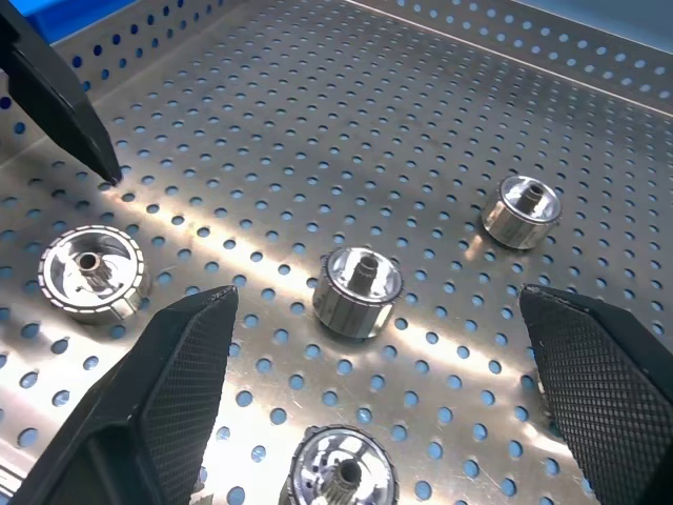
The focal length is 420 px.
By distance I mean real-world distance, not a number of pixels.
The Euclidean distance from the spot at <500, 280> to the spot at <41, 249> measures 237mm.
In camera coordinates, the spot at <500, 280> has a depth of 232mm.
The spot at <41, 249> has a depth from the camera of 197mm.
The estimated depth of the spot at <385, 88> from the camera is 333mm.
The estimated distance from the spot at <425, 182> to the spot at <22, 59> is 215mm.
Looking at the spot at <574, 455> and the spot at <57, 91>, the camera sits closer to the spot at <574, 455>.
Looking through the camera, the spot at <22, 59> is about 152mm away.
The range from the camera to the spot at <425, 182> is 273mm.
